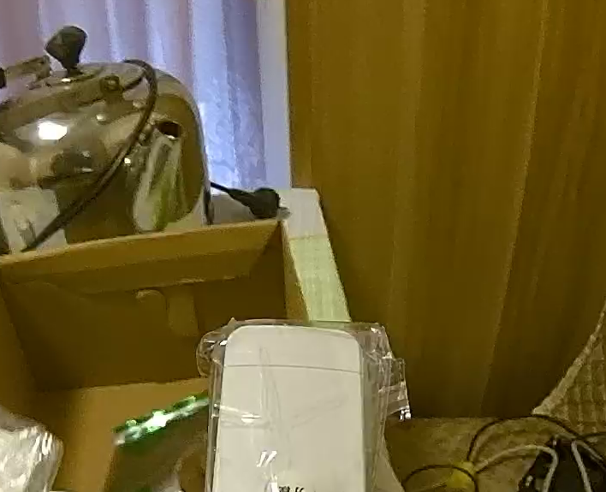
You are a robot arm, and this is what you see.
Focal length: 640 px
**Question:** How far is it from the point at x=258, y=74 over to the point at x=166, y=9? Report lengths in mm. Leave out the unit.
**Answer:** 272

**Question:** how far away is the point at x=258, y=74 from the camera in this shot
Report lengths in mm. Leave out the unit.
**Answer:** 1523

**Question:** Quick one: depth of the point at x=190, y=360? Report lengths in mm. Leave out the unit.
**Answer:** 480

**Question:** Work out how far the point at x=166, y=9 is from the camera's viewpoint. Report lengths in mm. Leave out the unit.
**Answer:** 1428

**Question:** Determine the distance from the point at x=190, y=360 to the point at x=328, y=210. Report lengths in mm. Leave out the unit.
**Answer:** 362

**Question:** Find the depth of the point at x=328, y=210. Report lengths in mm. Leave out the unit.
**Answer:** 796

**Question:** How far back is the point at x=489, y=340 relative to the point at x=165, y=468, as seen by the camera? Report lengths in mm. Leave out the unit.
**Answer:** 587

